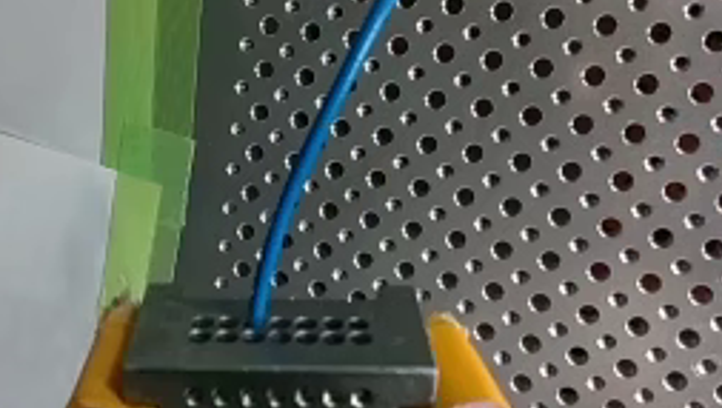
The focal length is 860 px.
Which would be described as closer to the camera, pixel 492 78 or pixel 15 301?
pixel 492 78

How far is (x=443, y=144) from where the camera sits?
0.383 metres

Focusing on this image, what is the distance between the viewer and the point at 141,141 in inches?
16.57

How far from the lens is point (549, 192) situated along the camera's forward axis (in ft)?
1.235

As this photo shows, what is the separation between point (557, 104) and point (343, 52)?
0.307 feet

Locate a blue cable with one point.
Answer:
[332, 106]

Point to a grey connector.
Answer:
[281, 343]

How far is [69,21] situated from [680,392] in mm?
329

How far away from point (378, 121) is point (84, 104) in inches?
6.02

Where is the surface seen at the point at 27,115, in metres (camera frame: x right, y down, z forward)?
(-0.175, -0.047, 0.436)

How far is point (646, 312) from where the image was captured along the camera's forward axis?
37.9 cm

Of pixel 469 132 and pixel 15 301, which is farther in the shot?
pixel 15 301

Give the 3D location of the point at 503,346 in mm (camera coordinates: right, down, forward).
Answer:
(64, 65, 399)

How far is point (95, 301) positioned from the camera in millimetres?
457

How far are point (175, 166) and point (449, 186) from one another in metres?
0.135

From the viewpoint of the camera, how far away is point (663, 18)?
34.8 centimetres

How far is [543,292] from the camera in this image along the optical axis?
1.273 ft

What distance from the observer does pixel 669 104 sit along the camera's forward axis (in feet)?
1.167

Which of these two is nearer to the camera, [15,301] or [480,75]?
[480,75]
